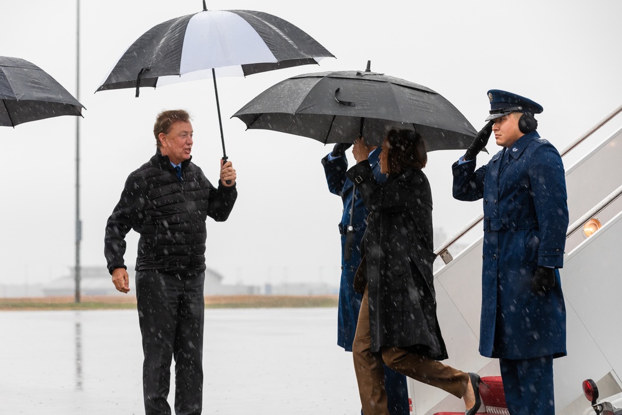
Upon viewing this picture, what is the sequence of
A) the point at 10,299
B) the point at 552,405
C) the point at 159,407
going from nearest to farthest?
the point at 552,405
the point at 159,407
the point at 10,299

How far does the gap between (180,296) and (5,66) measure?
175 cm

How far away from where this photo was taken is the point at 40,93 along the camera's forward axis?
9.35 meters

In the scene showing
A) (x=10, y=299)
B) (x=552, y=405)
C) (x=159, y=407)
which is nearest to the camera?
(x=552, y=405)

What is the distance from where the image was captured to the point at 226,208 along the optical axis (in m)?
10.4

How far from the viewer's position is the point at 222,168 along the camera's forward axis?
10.2 meters

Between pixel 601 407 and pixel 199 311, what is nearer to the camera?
pixel 601 407

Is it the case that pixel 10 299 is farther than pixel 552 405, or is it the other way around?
pixel 10 299

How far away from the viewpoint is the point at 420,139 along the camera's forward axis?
9.22 m

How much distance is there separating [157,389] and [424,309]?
6.11ft

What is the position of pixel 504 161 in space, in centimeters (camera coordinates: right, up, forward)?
(105, 25, 871)

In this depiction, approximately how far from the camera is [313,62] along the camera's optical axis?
10341 mm

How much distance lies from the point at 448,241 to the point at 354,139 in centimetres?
97

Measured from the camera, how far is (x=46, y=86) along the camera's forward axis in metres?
9.55

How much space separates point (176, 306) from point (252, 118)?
1.30m

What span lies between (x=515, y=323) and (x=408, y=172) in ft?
3.93

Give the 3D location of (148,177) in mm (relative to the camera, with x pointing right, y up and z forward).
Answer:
(-1016, 190, 10035)

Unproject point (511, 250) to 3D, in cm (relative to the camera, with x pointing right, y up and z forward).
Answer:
(104, -22, 831)

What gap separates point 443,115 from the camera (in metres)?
9.01

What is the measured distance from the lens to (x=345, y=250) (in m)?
10.1

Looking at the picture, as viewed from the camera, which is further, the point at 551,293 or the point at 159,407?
the point at 159,407

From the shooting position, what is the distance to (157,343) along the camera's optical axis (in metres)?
9.81

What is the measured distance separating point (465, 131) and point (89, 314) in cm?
3031
